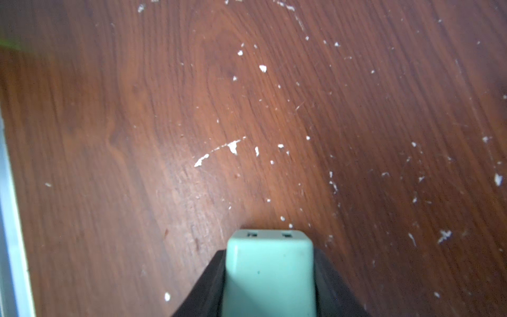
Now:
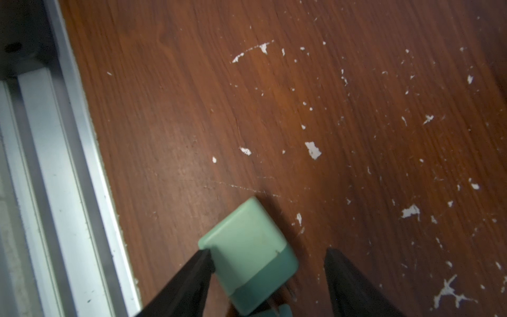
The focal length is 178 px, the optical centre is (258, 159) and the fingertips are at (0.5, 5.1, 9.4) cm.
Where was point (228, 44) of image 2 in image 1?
[190, 143]
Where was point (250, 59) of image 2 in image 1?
[216, 161]
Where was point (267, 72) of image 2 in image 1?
[237, 178]
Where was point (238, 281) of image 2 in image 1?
out of view
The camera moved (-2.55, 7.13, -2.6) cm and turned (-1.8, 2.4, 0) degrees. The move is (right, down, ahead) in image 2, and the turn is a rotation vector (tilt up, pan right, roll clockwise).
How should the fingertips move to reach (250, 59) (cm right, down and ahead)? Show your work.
Match in image 1: (216, 161)
Lens distortion: small
With the camera's turn undone = (216, 161) rotated by (1.8, -2.4, 0) degrees = (208, 155)
Parallax in y = 155 - 59 = 96 px
Pixels from centre = 155 - 159 = -4 px
Depth = (focal length * move down - pixels from centre * move ahead) / parallax = (178 * 7.13 - (-4) * (-2.6)) / 96 = (1269.14 - 10.4) / 96 = 1258.74 / 96 = 13.1 cm
Right of the camera ≈ -0.6 cm
Down from the camera ≈ -6.9 cm
Offset = (right, down, depth) - fingertips = (-0.6, -6.9, 13.1) - (0.5, 5.1, 9.4) = (-1.1, -12.0, 3.7) cm
If I closed now, would that point be between the fingertips? no
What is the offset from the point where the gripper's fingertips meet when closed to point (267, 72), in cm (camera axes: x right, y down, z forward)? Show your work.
Match in image 1: (237, 178)
Lens distortion: small
With the camera's turn undone = (237, 178) rotated by (1.8, -2.4, 0) degrees = (229, 172)
Parallax in y = 172 - 72 = 100 px
Pixels from centre = 172 - 159 = 13 px
Depth = (focal length * move down - pixels from centre * move ahead) / parallax = (178 * 7.13 - 13 * (-2.6)) / 100 = (1269.14 - (-33.8)) / 100 = 1302.94 / 100 = 13.0 cm
Right of the camera ≈ 0.6 cm
Down from the camera ≈ -5.9 cm
Offset = (right, down, depth) - fingertips = (0.6, -5.9, 13.0) - (0.5, 5.1, 9.4) = (0.1, -11.0, 3.6) cm
If I closed now, would that point be between the fingertips? no
